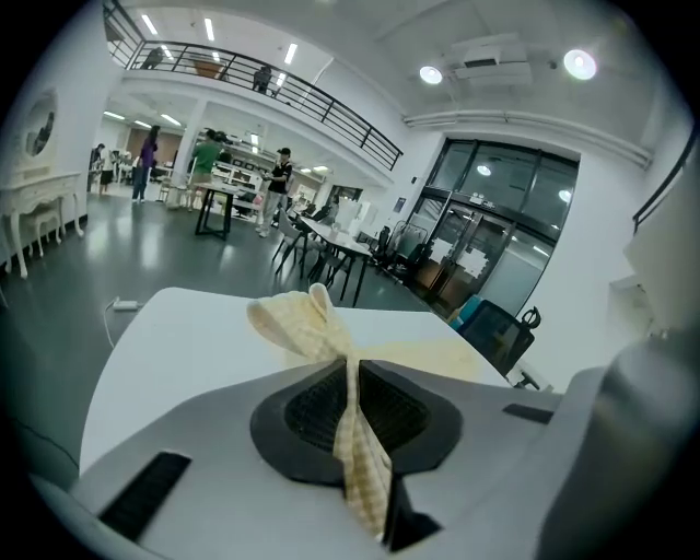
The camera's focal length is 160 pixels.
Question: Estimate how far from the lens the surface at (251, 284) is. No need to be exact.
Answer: 161 centimetres

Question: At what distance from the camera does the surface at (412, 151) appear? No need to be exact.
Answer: 426 centimetres

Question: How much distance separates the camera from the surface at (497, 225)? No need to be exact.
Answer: 276 centimetres

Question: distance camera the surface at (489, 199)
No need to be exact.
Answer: 294 centimetres

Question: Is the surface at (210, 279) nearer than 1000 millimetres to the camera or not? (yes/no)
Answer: No

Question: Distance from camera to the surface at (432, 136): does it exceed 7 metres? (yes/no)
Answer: No

